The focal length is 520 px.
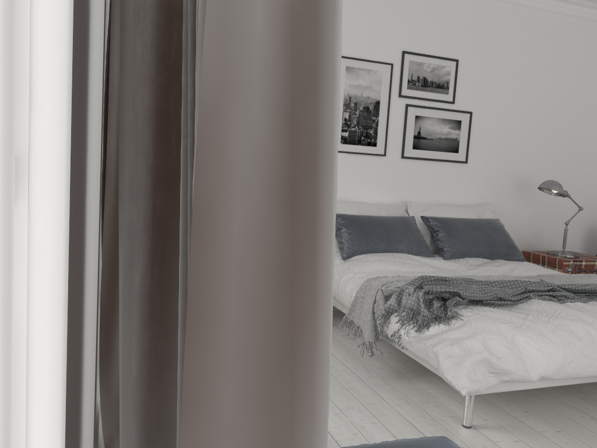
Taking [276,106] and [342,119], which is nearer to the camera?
[276,106]

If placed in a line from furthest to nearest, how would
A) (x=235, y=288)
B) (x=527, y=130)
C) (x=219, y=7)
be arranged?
(x=527, y=130) > (x=235, y=288) > (x=219, y=7)

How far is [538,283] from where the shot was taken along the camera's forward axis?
10.2 ft

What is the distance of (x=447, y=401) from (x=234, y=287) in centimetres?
283

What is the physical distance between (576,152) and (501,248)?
1.87m

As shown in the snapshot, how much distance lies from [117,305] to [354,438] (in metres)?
1.29

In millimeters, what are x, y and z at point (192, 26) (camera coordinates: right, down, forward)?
(-103, -191, 501)

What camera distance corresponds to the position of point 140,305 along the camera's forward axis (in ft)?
2.29

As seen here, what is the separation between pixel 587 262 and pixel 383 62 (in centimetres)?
257

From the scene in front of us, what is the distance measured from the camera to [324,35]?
11.9 inches

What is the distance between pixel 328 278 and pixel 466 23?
5068mm

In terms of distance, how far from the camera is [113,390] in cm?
169

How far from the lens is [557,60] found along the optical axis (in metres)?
5.17

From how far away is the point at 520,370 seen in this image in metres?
2.36

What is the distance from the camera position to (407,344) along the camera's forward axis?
8.89 ft

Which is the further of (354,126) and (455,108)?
(455,108)

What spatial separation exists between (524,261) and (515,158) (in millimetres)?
1216

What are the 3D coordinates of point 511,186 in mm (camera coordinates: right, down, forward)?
(2128, -376, 5164)

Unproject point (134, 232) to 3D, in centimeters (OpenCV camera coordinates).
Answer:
(-22, 1, 69)

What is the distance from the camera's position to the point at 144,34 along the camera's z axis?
2.14 feet

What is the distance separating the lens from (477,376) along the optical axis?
2264mm

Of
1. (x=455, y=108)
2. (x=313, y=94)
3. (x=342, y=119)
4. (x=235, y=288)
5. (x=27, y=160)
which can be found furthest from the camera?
(x=455, y=108)

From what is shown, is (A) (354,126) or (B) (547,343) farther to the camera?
(A) (354,126)
